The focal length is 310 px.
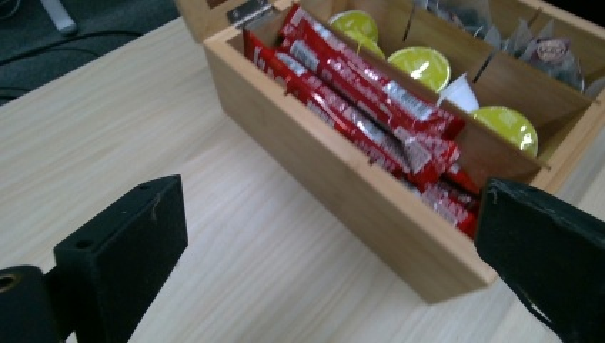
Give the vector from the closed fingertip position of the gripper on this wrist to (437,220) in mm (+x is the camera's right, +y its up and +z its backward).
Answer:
(58, -17, -41)

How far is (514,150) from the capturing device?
179 mm

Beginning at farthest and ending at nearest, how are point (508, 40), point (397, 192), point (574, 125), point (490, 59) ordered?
1. point (508, 40)
2. point (490, 59)
3. point (574, 125)
4. point (397, 192)

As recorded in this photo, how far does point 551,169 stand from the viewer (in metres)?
0.17

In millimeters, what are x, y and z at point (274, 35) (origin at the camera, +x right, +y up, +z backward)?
(-23, 110, -249)

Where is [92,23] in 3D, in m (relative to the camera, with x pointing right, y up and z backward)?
(-0.907, 0.637, -1.321)

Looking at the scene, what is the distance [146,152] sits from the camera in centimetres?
26.3

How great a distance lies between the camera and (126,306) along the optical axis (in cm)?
6.5

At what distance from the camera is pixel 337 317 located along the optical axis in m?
0.20

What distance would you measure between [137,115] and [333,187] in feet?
0.65

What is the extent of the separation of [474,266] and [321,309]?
10.1 centimetres

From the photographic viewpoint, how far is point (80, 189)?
24.6 cm

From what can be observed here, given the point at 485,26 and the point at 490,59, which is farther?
the point at 485,26

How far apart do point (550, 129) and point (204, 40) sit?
10.19 inches

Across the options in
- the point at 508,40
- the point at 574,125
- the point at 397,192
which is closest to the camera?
the point at 397,192

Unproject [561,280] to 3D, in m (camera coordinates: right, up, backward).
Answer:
(0.054, -0.023, -0.064)

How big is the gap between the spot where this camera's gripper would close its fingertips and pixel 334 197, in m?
0.10

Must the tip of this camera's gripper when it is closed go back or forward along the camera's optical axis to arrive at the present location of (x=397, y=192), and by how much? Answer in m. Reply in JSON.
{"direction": "forward", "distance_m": 0.049}

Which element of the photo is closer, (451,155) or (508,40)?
(451,155)

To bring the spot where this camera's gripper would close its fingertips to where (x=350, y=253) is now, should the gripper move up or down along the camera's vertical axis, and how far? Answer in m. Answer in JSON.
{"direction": "down", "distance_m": 0.051}

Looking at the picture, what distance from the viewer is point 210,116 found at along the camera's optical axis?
11.09 inches

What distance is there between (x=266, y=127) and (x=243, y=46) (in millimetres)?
64

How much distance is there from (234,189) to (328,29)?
14.1cm

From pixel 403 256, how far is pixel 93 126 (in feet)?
0.92

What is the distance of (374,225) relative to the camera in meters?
0.19

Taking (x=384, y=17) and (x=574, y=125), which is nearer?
(x=574, y=125)

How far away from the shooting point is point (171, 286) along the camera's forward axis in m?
0.21
